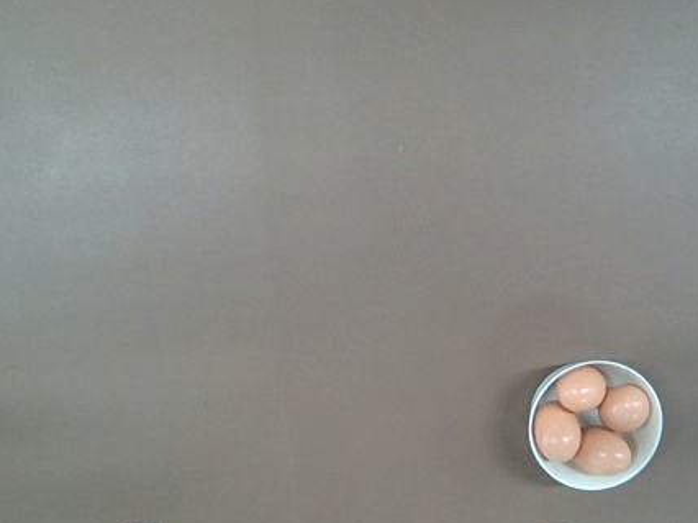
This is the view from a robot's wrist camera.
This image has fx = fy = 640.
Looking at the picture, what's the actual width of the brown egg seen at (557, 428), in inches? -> 1.6
